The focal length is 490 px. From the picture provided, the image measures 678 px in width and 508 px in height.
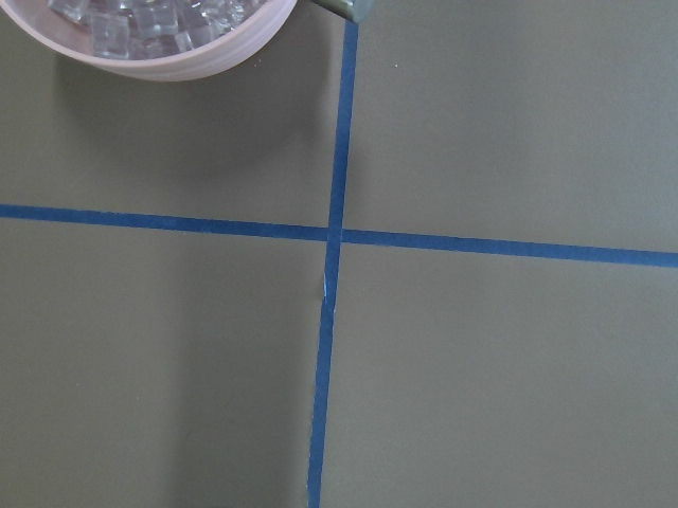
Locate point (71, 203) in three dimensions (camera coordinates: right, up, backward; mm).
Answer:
(-198, 36, -361)

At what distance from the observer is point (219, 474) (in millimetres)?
350

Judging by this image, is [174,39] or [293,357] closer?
[174,39]

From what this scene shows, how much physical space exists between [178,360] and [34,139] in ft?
0.648

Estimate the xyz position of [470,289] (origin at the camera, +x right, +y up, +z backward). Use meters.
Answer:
(0.092, -0.026, -0.346)

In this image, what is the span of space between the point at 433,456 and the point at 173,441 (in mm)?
186

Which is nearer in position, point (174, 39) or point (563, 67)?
point (174, 39)

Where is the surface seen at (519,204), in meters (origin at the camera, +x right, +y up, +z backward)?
(0.126, 0.034, -0.346)

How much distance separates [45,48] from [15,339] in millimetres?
219

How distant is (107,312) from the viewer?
1.173 feet

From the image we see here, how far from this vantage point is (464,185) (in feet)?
1.141

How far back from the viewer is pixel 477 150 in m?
0.348

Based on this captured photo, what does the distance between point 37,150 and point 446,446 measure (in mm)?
368

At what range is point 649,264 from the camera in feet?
1.118

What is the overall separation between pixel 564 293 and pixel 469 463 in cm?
13.6

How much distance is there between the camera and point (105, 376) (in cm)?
35.6

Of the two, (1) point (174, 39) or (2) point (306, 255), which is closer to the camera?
(1) point (174, 39)

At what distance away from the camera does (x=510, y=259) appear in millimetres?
345

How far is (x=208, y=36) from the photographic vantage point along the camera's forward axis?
11.93 inches

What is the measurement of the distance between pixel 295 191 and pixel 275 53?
0.102m

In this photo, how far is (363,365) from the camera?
347 mm
